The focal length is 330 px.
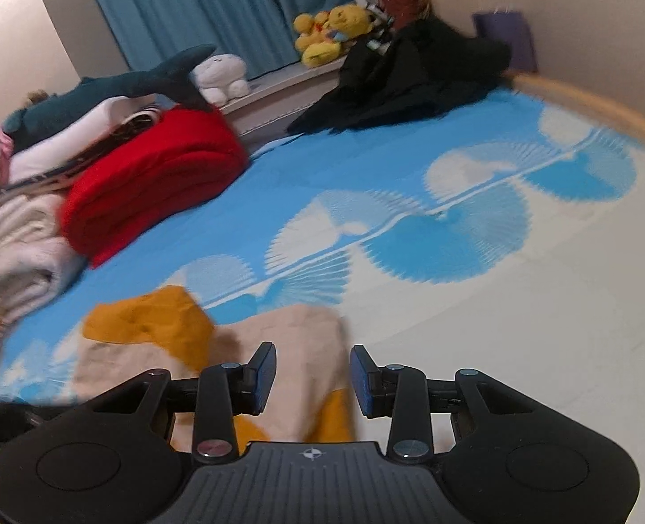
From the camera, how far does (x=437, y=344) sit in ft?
1.056

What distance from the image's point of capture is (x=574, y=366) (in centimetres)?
23.7

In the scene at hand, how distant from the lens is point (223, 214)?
74.9 centimetres

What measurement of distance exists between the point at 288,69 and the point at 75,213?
1224mm

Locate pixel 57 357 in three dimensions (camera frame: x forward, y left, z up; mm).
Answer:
(576, 623, -218)

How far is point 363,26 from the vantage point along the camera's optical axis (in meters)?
1.144

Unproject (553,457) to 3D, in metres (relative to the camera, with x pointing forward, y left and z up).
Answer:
(0.045, -0.046, -0.038)

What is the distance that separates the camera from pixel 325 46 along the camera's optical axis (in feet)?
3.737

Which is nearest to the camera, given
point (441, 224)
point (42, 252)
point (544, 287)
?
point (544, 287)

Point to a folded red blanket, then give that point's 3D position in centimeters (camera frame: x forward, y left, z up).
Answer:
[152,188], at (78.0, 44.5, 19.6)

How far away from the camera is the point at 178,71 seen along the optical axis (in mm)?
777

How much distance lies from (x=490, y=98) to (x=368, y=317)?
29.98 inches

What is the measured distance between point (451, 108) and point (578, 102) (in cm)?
34.3

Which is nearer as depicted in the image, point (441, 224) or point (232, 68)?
point (441, 224)

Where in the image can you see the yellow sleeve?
(152, 317)

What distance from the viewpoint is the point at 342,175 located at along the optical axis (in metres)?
0.678

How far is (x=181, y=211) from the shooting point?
0.858 meters

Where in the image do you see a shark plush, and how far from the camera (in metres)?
(116, 90), 0.768 metres

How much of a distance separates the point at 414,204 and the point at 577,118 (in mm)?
496

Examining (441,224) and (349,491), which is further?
(441,224)
